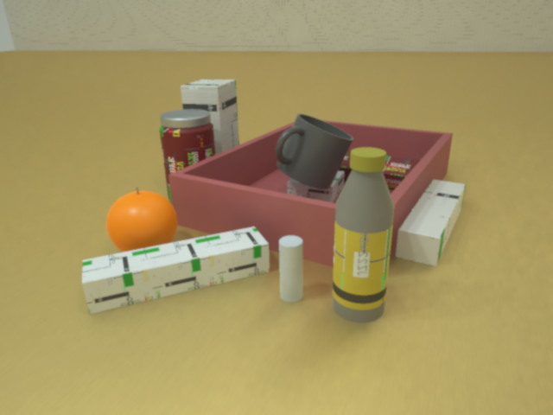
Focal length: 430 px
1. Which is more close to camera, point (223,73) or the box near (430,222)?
the box near (430,222)
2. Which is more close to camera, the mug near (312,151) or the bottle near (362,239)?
the bottle
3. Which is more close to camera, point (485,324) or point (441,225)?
point (485,324)
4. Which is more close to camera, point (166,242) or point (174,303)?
point (174,303)
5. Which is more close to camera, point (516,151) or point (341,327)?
point (341,327)
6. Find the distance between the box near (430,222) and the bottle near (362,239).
18.3 cm
